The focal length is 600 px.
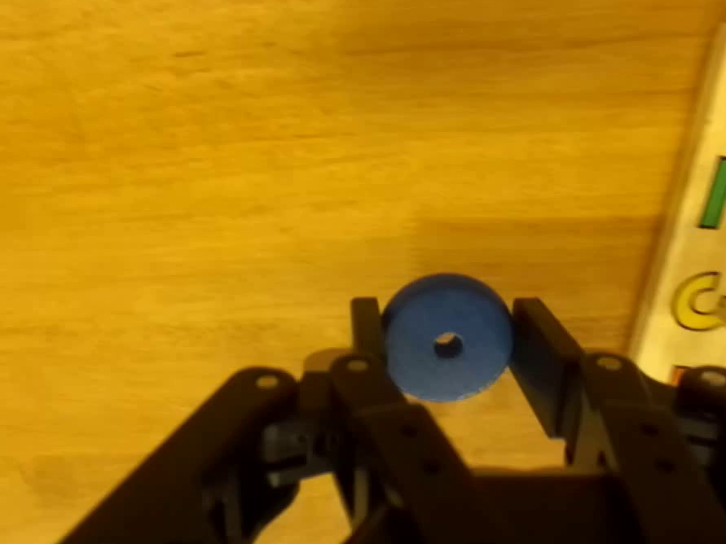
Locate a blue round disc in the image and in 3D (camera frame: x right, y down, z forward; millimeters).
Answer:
(427, 322), at (17, 13, 160)

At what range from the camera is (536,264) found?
25.7 cm

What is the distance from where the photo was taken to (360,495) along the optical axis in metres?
0.107

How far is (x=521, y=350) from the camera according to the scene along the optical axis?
0.535 feet

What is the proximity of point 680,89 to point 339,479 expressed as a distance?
19.5 centimetres

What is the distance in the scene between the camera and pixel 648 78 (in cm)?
22.5

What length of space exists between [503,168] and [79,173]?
0.578ft

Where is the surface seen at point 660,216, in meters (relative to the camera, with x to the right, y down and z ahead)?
(0.120, -0.023, 0.245)

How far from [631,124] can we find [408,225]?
0.093m

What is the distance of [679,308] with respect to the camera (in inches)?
9.89

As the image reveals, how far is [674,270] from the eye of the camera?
24.5 cm

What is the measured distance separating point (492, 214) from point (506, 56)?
2.43 inches

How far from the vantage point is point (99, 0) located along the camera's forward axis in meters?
0.222

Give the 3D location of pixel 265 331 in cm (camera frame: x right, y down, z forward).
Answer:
(-4.6, 2.7, 27.6)

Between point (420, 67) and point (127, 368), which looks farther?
point (127, 368)

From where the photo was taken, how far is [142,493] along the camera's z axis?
8.7 centimetres

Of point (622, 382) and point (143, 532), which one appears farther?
point (622, 382)

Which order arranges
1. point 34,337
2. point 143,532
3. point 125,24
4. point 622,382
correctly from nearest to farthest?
point 143,532
point 622,382
point 125,24
point 34,337
